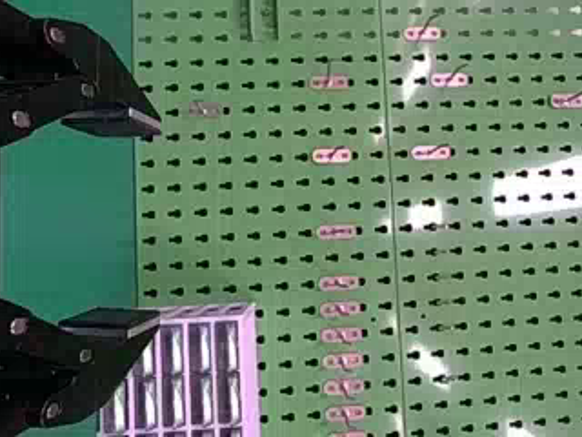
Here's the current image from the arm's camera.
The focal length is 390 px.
From this vantage point, how far off is pixel (x=315, y=224)? Answer in centimeters. Just the number.

77.2

How far is pixel (x=222, y=277) from pixel (x=128, y=224)? Answer in centimeters. Just the number.

20.2

Could you work out the distance between pixel (x=273, y=416) and pixel (x=511, y=241)? Answer in centimeters. Just the number.

58.4

What's the distance from my viewpoint to pixel (x=273, y=416)? Answer in centimeters. Just the number.

75.0

If I'm looking through this camera, how far away is pixel (x=222, y=277)? Answer in centimeters. Just the number.

77.2

Depth to pixel (x=511, y=241), please. Answer in centimeters. Just the number.

75.7

Work out how far pixel (x=411, y=184) is from the camera's viewpoint. Answer in centimeters. Just the number.

77.1

Distance from pixel (x=315, y=224) to pixel (x=535, y=73)? Answer in centimeters. Just the number.

56.3

